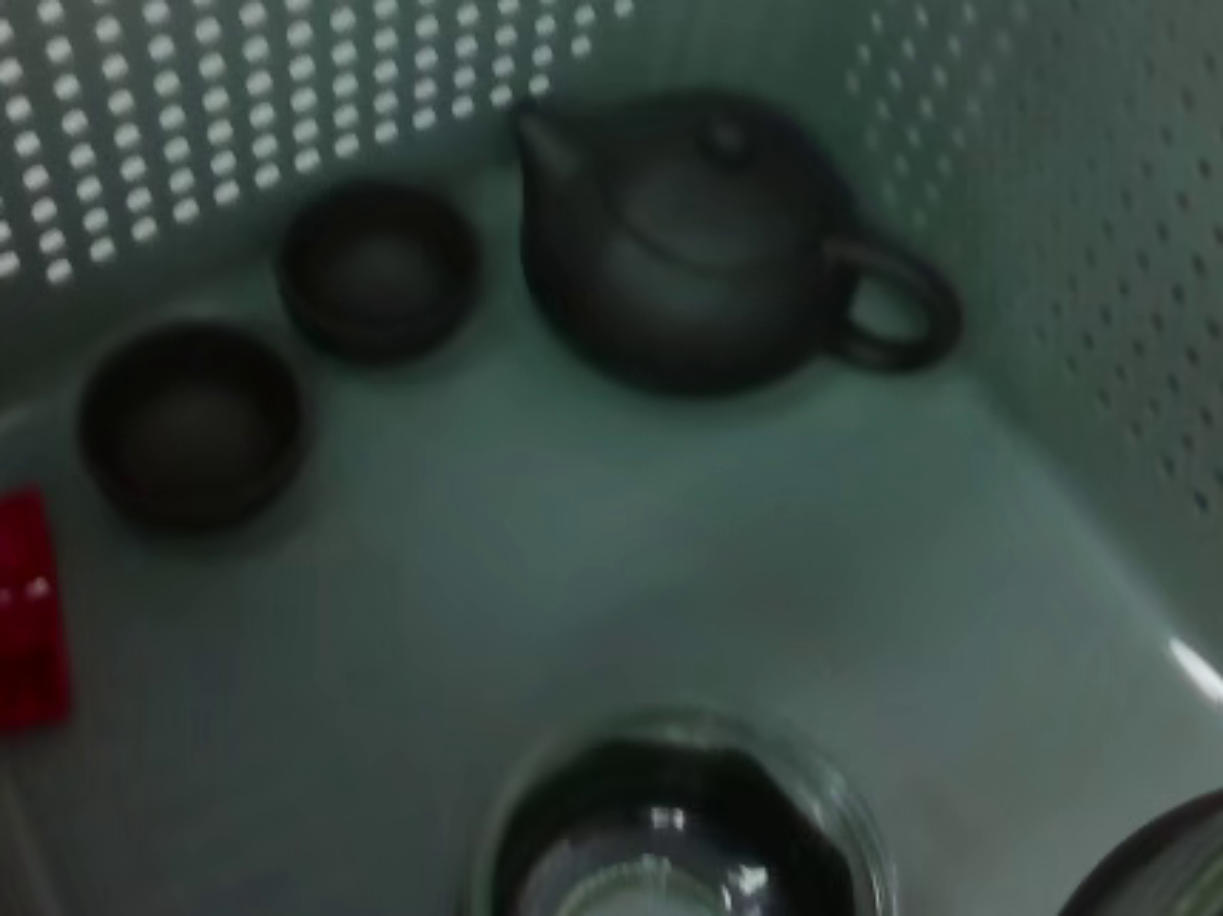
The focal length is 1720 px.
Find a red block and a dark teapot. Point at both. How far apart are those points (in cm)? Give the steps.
Red block: at (12, 601), depth ~ 35.3 cm
Dark teapot: at (692, 248), depth ~ 38.5 cm
Offset in the image plane ~ 15.7 cm
Depth offset = 38.5 - 35.3 = 3.2 cm
Total distance = sqrt(offset in the image plane**2 + depth offset**2) = sqrt(15.7**2 + 3.2**2) = 16.0 cm
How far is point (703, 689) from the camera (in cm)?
36.9
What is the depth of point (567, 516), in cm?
39.0
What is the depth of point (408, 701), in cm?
36.0
